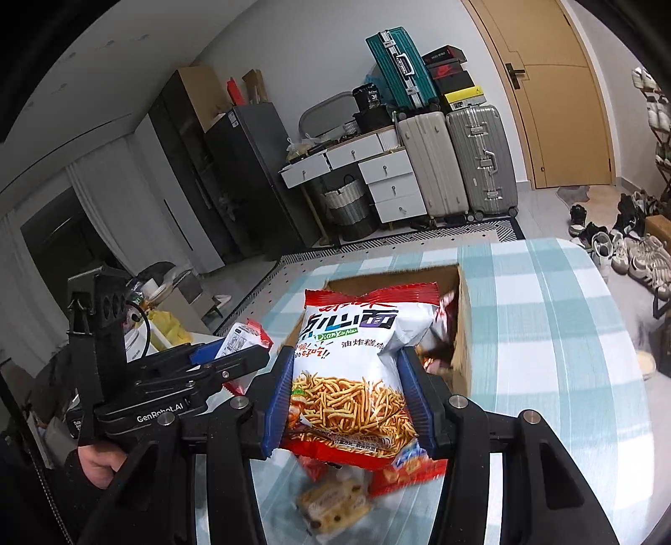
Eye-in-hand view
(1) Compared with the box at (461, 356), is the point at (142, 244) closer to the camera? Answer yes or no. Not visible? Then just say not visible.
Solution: no
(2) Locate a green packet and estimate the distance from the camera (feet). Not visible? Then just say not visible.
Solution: not visible
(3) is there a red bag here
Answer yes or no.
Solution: yes
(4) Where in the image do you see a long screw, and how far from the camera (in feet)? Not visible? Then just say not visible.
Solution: not visible
